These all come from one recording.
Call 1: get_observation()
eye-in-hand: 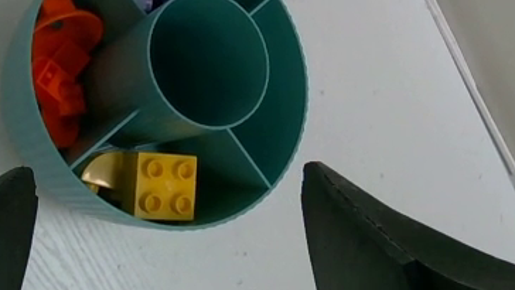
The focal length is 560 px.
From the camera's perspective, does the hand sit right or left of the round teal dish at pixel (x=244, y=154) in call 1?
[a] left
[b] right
a
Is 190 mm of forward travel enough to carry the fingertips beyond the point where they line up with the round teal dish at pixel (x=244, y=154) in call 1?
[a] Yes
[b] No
a
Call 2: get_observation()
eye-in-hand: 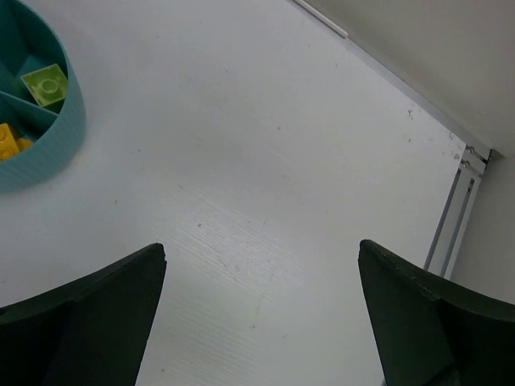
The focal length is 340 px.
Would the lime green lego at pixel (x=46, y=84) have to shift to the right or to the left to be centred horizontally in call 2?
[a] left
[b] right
b
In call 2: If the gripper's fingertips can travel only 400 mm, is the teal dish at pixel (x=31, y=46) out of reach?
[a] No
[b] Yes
a
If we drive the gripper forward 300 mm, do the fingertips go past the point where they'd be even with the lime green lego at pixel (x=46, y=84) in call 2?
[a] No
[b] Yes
b
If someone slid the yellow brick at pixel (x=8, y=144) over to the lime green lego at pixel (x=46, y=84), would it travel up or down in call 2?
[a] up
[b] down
a
